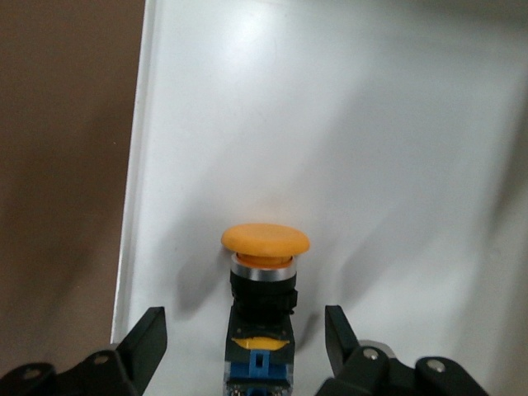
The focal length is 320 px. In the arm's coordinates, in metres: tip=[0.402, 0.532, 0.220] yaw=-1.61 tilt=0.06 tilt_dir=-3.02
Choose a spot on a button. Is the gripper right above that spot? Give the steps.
Button: at (264, 285)
Where the gripper would land: (244, 315)
Gap right in the image ≈ 0.010 m
Gap up in the image ≈ 0.026 m
Image right, in the arm's axes = (cos(yaw), sin(yaw)) = (cos(-1.61), sin(-1.61)) = (-0.039, -0.999)
Image up, in the arm's axes = (-sin(yaw), cos(yaw)) = (0.999, -0.039)
Move = gap right × image right + gap up × image up = 0.010 × (-0.039, -0.999) + 0.026 × (0.999, -0.039) = (0.026, -0.011) m
Target = tip + move = (0.402, 0.532) + (0.026, -0.011) = (0.428, 0.521) m
Distance to move = √(0.026² + (-0.011)²) = 0.028 m
Lined up (within 0.02 m)? 0.028 ≥ 0.02, so no
